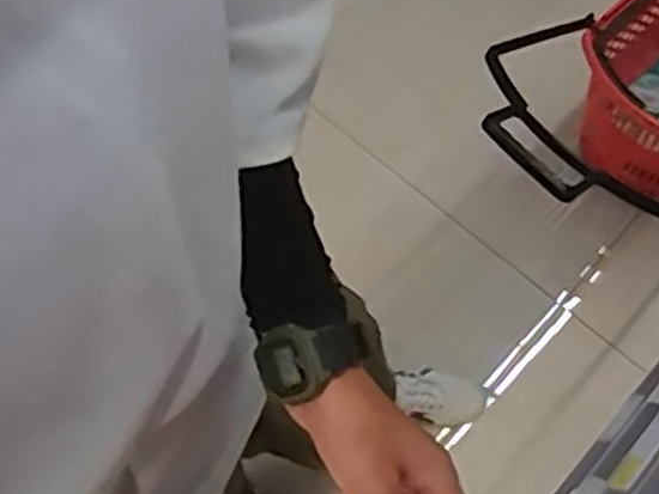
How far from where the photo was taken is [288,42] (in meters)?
0.471

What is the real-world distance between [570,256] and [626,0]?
53.6 cm

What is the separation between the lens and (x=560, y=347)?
1479 mm

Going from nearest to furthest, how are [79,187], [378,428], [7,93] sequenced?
1. [7,93]
2. [79,187]
3. [378,428]

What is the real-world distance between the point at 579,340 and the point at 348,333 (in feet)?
3.646

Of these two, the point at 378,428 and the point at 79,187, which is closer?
the point at 79,187

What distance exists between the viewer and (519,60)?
135.0 centimetres

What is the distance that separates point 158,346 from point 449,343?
1.249m

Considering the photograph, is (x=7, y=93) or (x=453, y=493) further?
(x=453, y=493)

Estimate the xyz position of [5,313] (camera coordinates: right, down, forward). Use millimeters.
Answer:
(-110, 23, 290)

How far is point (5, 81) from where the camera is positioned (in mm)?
243

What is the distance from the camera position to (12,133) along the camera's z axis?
0.829 ft

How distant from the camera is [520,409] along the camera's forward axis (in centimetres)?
148.7

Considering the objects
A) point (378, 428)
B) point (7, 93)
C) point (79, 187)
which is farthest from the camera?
point (378, 428)

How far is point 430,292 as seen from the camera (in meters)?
1.600

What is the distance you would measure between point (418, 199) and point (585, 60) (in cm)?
45.1

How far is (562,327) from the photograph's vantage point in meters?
1.489

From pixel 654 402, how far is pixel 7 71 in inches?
40.79

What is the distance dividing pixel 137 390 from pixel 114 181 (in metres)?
0.106

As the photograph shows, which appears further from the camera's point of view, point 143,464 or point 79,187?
point 143,464

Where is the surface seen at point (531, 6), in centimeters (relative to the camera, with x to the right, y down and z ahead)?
(46.0, -54.8, 184.6)

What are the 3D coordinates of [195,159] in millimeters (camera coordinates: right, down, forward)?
(-60, -40, 377)

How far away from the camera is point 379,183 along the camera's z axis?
1.654 metres
